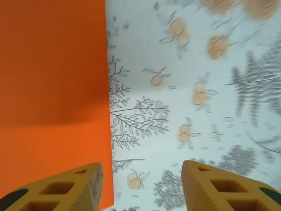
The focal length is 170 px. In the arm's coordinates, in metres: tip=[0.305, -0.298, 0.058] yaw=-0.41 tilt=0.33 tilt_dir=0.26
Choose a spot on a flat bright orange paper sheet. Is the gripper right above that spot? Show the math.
Flat bright orange paper sheet: at (53, 88)
Where the gripper would land: (125, 134)
Error right in the picture ≈ -0.048 m
Error up in the picture ≈ 0.041 m
Picture right, in the arm's axes = (cos(yaw), sin(yaw)) = (cos(-0.41), sin(-0.41)) = (0.917, -0.399)
Picture up, in the arm's axes = (-sin(yaw), cos(yaw)) = (0.399, 0.917)
Move = error right * picture right + error up * picture up = -0.048 * (0.917, -0.399) + 0.041 * (0.399, 0.917) = (-0.028, 0.057) m
New position = tip + move = (0.305, -0.298) + (-0.028, 0.057) = (0.277, -0.241) m
Distance to move = sqrt((-0.028)^2 + 0.057^2) = 0.064 m
Lined up (within 0.02 m)? 0.064 >= 0.02, so no
